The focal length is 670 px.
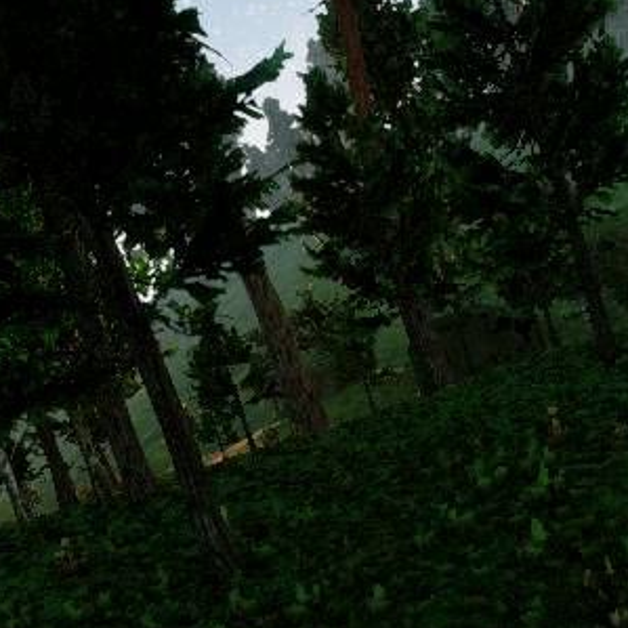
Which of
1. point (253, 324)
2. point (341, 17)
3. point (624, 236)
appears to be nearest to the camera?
point (341, 17)

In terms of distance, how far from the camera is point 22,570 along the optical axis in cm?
1393

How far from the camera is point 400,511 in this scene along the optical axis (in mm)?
10970

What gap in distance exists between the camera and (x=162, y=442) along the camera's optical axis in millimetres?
60151

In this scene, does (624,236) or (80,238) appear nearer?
(80,238)

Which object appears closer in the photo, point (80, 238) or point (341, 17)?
point (80, 238)

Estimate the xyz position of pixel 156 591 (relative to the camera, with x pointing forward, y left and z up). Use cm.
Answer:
(1114, 265, -471)

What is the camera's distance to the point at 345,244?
2541cm

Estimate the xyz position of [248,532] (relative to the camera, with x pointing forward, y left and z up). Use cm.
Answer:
(1307, 129, -437)

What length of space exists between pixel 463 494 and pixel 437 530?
1.42m

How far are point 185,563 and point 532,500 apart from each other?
21.6 feet

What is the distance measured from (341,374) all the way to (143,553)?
24.5 metres

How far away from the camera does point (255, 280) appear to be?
3274 cm

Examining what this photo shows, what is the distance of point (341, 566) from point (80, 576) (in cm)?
602

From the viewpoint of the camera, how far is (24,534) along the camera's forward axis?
16.2m

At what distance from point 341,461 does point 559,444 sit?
6.22 meters

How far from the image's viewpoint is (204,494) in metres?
10.7

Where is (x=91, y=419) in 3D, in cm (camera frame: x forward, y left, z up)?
(4003, 1244, -633)

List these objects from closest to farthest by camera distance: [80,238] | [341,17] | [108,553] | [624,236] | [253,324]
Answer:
1. [80,238]
2. [108,553]
3. [341,17]
4. [624,236]
5. [253,324]

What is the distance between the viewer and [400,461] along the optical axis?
14.5 meters

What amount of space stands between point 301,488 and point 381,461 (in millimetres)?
1936

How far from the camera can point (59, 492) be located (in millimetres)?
27028

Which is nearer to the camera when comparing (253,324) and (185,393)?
(185,393)
